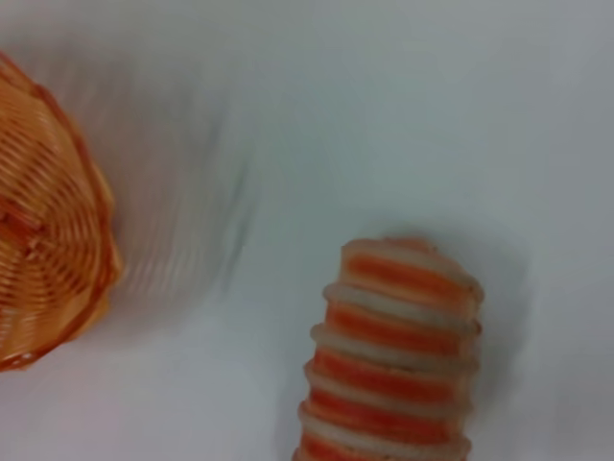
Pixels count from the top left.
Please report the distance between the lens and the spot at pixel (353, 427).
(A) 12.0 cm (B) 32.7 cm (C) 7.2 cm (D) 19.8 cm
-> D
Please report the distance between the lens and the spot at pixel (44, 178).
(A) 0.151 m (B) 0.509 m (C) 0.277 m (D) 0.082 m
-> C
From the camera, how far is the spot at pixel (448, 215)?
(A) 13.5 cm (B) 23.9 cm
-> B
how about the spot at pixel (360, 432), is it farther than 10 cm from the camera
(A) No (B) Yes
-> B
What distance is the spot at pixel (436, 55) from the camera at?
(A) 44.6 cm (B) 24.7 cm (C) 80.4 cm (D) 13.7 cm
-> B
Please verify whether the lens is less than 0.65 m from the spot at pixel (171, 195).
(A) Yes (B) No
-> A
